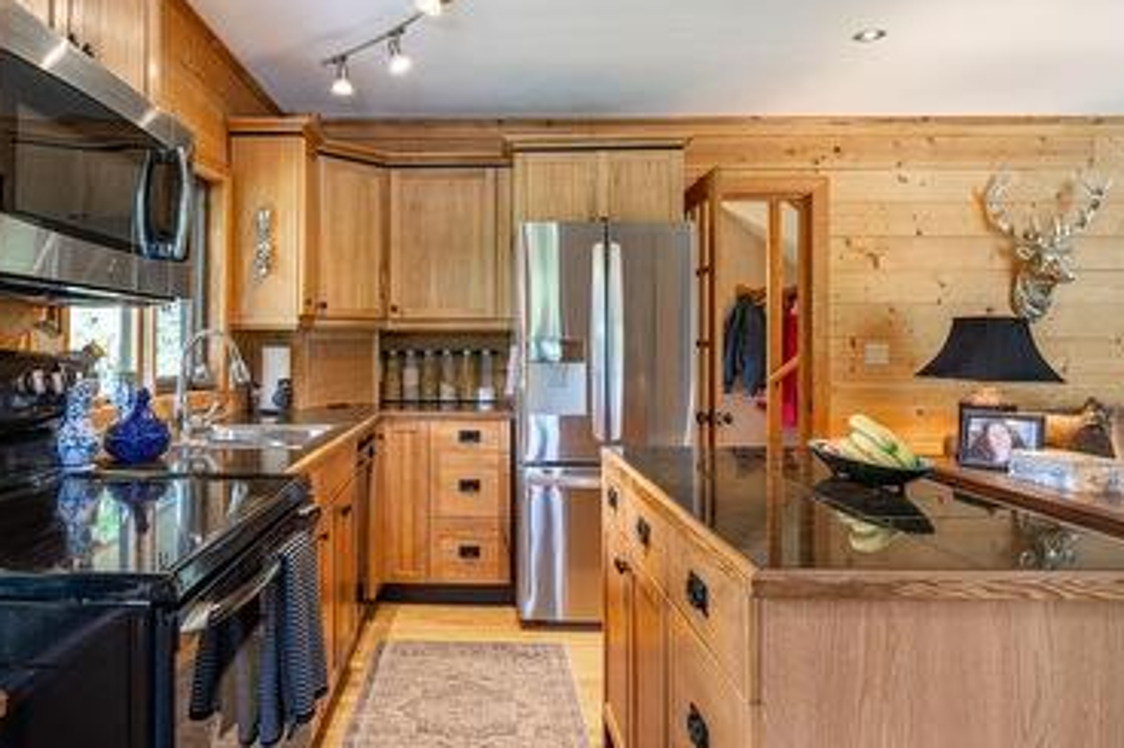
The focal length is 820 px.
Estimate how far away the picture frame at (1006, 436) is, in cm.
235.9
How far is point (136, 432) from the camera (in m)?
1.99
